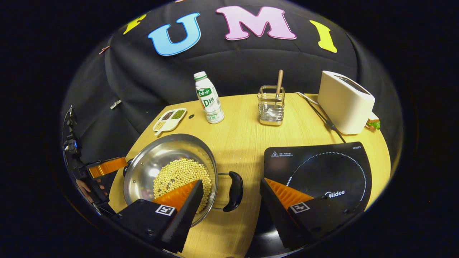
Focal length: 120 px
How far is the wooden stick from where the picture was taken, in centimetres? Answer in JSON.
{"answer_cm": 31.9}
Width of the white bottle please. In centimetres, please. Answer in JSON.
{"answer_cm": 6.0}
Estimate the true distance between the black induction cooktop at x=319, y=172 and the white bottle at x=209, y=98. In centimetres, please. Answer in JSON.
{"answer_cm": 35.5}
